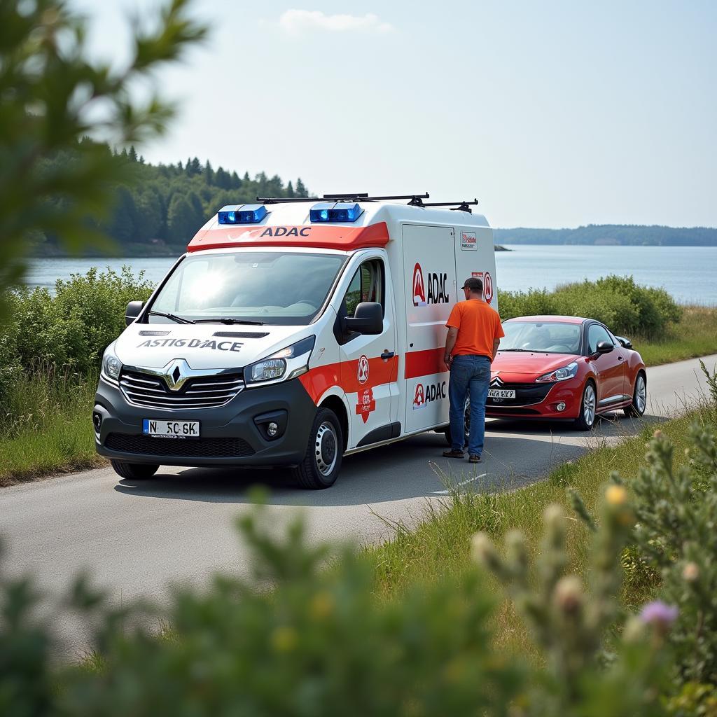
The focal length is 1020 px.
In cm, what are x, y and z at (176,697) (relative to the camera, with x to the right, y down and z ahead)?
(-23, 43, 129)

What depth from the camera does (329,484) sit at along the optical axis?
9.59 m

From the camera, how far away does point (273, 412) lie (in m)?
8.98

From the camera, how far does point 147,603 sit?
1.82m

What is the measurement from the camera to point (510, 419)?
49.2 ft

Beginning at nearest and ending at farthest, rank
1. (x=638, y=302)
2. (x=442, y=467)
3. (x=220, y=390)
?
1. (x=220, y=390)
2. (x=442, y=467)
3. (x=638, y=302)

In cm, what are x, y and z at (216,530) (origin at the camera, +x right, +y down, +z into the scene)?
(-109, 132, 783)

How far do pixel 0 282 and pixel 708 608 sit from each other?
1712mm

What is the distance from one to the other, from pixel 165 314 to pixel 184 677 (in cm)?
901

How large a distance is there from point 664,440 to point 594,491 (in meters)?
4.44

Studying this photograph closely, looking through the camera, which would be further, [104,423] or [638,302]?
[638,302]

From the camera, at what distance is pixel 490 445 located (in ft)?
42.0

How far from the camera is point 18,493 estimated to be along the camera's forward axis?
364 inches

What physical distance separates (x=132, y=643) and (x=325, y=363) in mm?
7937

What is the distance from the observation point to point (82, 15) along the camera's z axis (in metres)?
1.66

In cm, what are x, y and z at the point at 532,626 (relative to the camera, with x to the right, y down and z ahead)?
(30, 47, 178)

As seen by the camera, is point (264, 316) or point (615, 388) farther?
point (615, 388)

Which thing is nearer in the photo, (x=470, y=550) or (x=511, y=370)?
(x=470, y=550)

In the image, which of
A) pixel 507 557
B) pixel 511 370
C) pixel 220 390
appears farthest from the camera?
pixel 511 370

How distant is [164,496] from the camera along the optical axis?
30.2ft

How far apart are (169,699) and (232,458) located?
7.76 m

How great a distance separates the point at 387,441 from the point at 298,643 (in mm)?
9446

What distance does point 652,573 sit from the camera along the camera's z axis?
5.25 m
